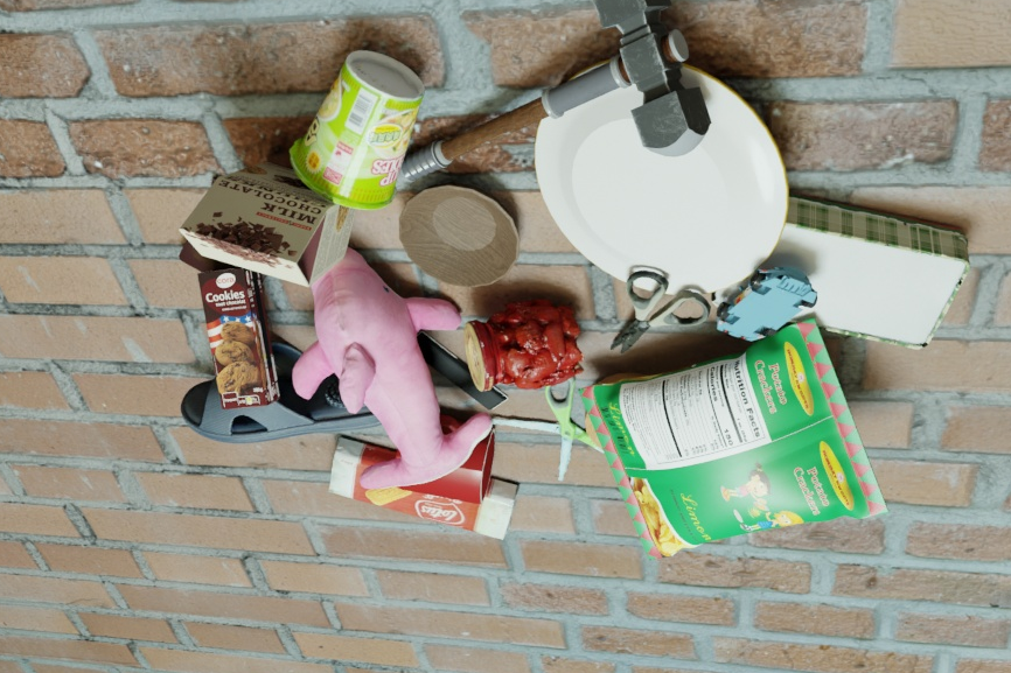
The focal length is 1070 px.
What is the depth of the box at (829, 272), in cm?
95.3
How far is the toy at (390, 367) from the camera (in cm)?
106.0
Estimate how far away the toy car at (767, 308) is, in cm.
94.3
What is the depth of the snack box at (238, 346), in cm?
109.2
